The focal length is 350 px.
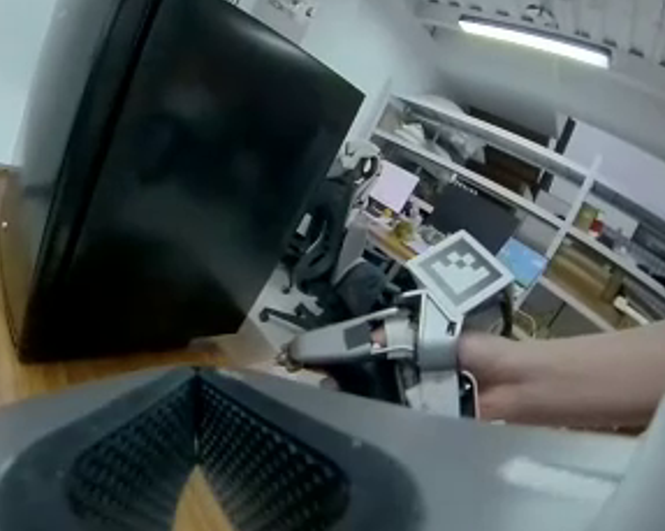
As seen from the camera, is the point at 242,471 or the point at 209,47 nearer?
the point at 242,471

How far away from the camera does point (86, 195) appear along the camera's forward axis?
0.268 m

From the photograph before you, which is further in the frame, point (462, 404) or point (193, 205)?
point (193, 205)

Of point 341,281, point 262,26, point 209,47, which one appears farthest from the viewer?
point 341,281

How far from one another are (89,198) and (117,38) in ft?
0.511

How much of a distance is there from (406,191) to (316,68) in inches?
109.51

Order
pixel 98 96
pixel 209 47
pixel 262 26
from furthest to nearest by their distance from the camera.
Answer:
pixel 262 26, pixel 209 47, pixel 98 96

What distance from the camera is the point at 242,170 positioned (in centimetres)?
39.9

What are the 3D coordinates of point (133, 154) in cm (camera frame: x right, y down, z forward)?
(-18.2, -10.4, 27.9)

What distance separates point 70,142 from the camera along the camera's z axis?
232 mm

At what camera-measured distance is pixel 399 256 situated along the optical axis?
8.098 feet

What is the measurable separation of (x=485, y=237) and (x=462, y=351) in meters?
2.573

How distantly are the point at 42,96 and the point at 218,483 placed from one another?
1.514 ft

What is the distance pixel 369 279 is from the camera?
1706 millimetres

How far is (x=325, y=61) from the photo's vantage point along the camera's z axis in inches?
98.23

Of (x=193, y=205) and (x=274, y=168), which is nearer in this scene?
(x=193, y=205)

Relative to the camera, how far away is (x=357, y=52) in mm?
2781

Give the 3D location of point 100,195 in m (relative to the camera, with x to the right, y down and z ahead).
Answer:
(-0.217, -0.063, 0.278)

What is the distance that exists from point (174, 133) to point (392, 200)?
2.929 metres

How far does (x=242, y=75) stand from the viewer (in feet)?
1.045

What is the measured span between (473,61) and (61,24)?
435.2cm

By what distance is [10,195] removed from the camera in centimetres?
36.8

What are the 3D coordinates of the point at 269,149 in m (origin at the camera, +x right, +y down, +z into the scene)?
(-0.070, -0.141, 0.413)
